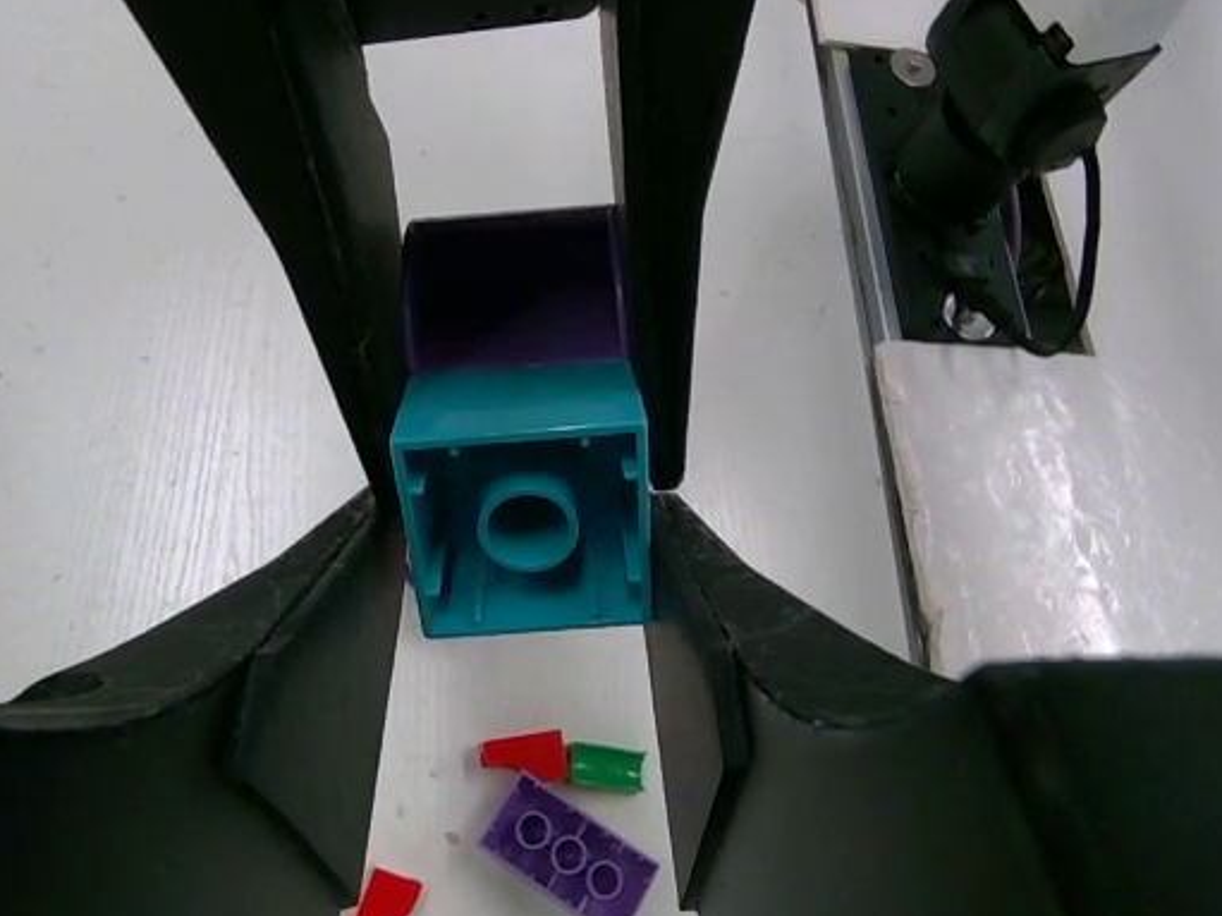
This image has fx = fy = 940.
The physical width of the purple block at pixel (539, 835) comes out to 3 cm.
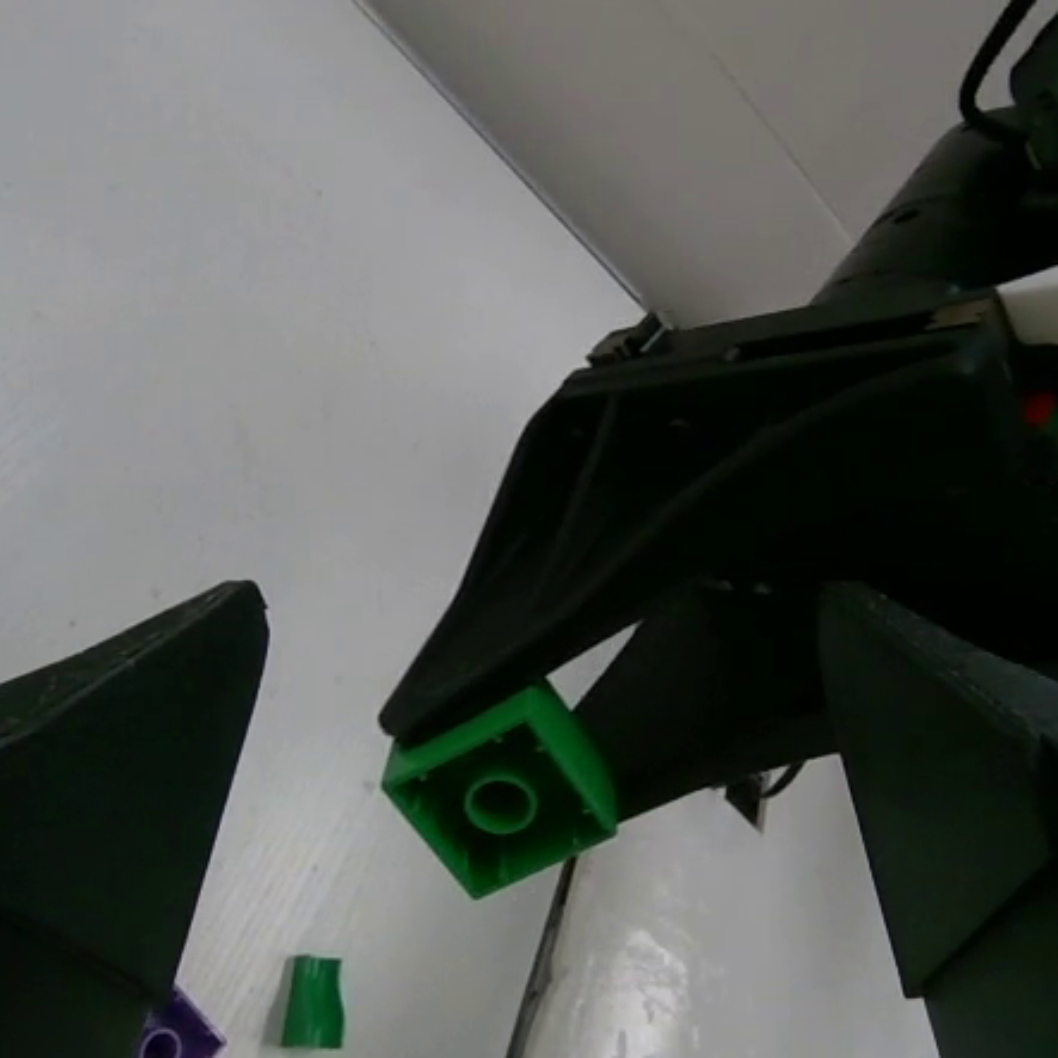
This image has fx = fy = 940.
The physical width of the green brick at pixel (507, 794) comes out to 4 cm.
